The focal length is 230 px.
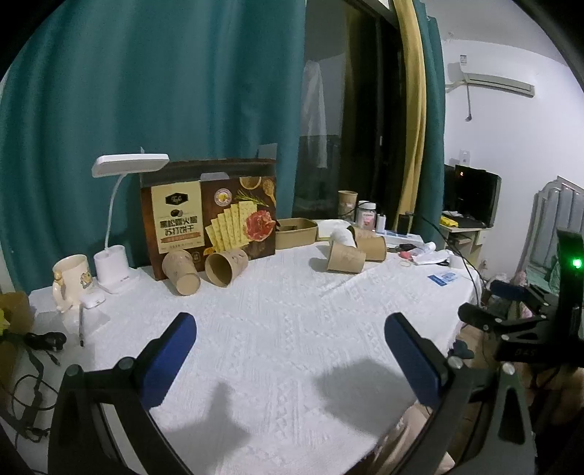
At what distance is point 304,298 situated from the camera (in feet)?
1.459

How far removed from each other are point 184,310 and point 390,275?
482 mm

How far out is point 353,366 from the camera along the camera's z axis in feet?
0.927

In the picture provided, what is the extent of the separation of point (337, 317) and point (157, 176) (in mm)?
457

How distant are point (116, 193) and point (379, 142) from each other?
1306mm

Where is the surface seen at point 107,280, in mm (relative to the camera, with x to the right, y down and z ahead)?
(-425, 71, 392)

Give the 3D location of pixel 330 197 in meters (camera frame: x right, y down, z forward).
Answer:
(0.286, -0.359, 1.518)

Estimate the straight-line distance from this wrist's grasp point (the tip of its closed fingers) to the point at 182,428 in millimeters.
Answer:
210

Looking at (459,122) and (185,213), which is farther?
(459,122)

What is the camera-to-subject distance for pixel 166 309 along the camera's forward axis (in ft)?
1.221

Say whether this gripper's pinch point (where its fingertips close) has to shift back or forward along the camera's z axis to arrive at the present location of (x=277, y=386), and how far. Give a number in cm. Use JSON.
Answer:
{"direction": "forward", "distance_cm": 12.0}

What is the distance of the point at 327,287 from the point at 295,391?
267mm

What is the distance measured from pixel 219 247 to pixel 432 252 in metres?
0.646

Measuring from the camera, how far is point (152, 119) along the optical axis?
41.1cm

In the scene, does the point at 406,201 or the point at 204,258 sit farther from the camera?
the point at 406,201

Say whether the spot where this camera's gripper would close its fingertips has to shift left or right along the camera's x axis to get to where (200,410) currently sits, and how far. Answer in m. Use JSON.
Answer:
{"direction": "left", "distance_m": 0.105}

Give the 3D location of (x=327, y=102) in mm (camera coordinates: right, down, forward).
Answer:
(275, -1045, 1338)

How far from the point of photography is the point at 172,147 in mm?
478

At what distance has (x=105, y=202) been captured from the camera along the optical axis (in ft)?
1.361

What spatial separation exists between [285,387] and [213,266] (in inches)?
12.59

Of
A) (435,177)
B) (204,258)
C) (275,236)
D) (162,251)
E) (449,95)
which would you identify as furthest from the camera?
(449,95)

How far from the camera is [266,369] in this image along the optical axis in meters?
0.275

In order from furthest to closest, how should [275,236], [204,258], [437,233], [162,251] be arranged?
[437,233]
[275,236]
[204,258]
[162,251]

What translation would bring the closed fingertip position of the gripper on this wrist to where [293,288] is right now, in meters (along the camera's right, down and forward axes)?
(0.008, 0.049, 0.345)

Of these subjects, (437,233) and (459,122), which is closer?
(437,233)

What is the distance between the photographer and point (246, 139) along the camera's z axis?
596 mm

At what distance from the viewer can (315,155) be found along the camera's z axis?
1480 millimetres
